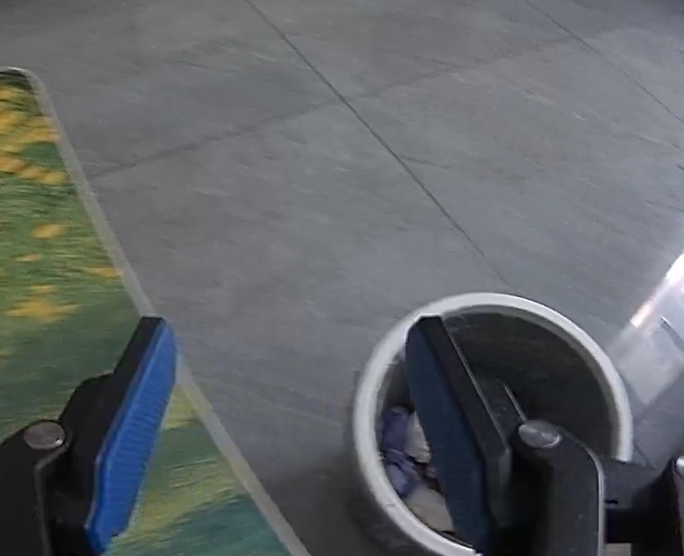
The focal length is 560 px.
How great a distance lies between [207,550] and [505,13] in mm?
1546

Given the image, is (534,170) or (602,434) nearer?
(602,434)

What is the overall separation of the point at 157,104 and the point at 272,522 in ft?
3.168

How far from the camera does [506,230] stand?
2.985 feet

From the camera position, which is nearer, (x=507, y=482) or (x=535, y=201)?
(x=507, y=482)

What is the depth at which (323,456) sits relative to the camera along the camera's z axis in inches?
25.93

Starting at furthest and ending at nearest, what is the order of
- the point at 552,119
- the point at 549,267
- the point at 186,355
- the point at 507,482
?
the point at 552,119, the point at 549,267, the point at 186,355, the point at 507,482

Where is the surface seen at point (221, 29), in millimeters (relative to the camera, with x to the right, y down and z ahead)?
(-277, -573, 1168)

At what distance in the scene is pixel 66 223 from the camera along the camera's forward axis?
0.253 meters

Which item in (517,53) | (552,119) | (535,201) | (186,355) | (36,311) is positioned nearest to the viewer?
(36,311)

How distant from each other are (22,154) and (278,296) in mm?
525

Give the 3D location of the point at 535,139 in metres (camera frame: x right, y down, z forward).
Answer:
(0.402, -0.271, 1.062)

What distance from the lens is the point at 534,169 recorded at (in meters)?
1.007

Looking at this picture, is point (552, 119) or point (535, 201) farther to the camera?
point (552, 119)

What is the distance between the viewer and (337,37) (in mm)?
1193

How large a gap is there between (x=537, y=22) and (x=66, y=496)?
1618 millimetres

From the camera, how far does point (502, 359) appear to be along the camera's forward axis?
1.782ft

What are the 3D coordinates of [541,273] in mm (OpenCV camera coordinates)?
(324, 1, 864)

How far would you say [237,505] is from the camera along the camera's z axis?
19.0 centimetres

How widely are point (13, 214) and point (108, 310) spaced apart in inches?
3.36

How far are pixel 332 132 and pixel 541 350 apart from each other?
2.058ft

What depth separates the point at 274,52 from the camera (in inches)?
44.49

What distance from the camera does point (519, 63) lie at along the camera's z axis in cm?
122.8
